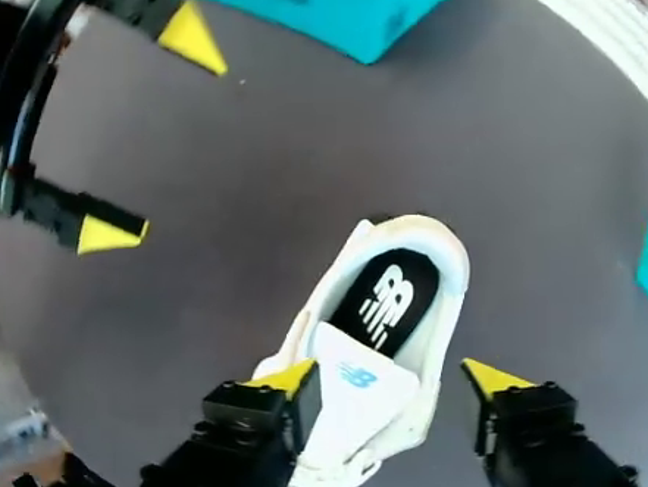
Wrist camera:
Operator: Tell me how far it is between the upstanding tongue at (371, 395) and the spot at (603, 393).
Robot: 32.4 cm
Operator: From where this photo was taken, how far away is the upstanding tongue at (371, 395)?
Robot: 15.7 cm
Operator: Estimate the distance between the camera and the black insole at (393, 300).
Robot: 21.7 cm
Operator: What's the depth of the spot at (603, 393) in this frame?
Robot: 22.4 cm
